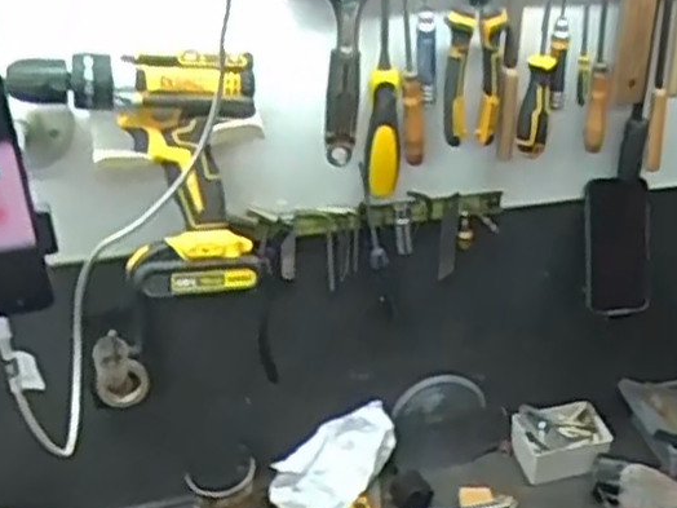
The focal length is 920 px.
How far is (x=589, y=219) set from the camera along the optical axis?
0.984 meters

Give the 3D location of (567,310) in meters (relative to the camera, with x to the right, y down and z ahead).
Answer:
(0.265, 0.065, 1.036)

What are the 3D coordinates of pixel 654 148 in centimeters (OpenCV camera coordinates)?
(32.1, -10.8, 90.8)

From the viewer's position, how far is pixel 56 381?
0.835m

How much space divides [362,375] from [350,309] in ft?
0.298

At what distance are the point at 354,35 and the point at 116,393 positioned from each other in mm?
424

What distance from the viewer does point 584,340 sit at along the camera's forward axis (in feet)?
3.482

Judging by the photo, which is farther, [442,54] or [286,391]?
[286,391]

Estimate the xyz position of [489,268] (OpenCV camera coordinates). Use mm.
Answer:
(164, 15, 985)

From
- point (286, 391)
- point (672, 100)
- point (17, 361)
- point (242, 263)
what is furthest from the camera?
point (286, 391)

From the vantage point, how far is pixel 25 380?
0.666 metres

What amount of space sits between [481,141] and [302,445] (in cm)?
40.5

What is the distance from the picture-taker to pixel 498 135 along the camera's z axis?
0.872 meters

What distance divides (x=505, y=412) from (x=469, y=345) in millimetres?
122

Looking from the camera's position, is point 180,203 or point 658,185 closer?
point 180,203

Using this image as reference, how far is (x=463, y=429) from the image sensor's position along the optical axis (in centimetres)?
109.6

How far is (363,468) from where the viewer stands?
103.8cm

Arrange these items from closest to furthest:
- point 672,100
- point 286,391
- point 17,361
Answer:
point 17,361 → point 672,100 → point 286,391

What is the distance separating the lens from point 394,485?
1.048 m

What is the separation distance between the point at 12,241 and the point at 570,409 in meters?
0.692

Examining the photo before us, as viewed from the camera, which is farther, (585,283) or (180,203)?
(585,283)

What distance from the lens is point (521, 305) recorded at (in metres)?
1.017

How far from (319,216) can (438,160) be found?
0.419 feet
